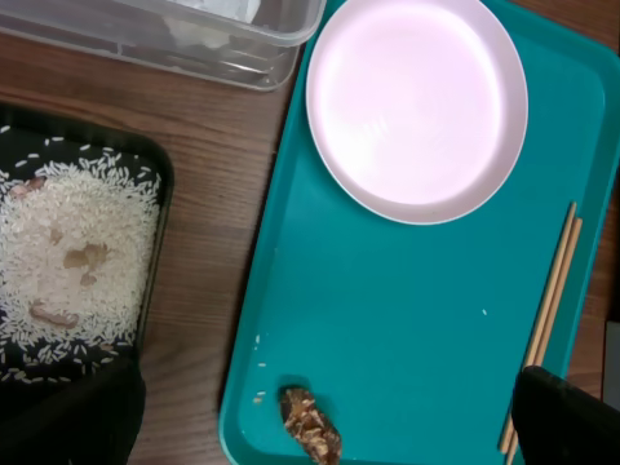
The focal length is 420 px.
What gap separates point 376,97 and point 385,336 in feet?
0.63

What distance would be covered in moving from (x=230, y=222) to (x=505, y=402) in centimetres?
29.8

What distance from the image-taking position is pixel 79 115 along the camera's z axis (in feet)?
0.94

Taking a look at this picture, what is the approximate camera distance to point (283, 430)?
1.084 ft

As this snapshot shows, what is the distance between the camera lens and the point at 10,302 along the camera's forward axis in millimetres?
280

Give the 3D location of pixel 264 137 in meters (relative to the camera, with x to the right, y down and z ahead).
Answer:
(-0.033, -0.070, 0.313)

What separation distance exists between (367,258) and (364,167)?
0.07 metres

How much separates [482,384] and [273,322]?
202 millimetres

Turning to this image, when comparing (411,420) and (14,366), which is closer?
(14,366)

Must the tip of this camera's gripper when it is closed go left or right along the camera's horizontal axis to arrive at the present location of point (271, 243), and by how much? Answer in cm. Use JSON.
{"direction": "left", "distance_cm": 3.2}

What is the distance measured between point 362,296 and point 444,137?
0.480 ft

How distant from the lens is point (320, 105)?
0.31 meters

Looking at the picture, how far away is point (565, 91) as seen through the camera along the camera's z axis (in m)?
0.37

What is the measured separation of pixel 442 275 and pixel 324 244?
0.354ft

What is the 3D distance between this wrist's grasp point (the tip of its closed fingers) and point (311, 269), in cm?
23.1

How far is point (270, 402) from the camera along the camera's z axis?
12.85 inches

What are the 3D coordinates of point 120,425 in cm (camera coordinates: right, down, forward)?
(-3.9, 4.0, 8.7)

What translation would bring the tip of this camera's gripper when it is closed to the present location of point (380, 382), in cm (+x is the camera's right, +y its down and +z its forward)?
(5.5, 9.2, 25.2)

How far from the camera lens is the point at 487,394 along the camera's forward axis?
0.37 m

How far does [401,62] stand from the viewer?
1.066 ft

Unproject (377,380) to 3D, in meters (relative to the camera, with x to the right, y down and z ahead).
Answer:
(0.057, 0.123, 0.346)

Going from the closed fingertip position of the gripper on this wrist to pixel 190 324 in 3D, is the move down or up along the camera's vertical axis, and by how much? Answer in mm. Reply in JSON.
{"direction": "down", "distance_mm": 34}

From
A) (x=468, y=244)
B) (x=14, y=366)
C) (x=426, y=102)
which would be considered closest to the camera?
(x=14, y=366)

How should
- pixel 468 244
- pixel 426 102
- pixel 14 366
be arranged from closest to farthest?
1. pixel 14 366
2. pixel 426 102
3. pixel 468 244

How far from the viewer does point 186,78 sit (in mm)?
298

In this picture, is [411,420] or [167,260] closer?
[167,260]

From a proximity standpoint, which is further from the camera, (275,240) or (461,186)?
(461,186)
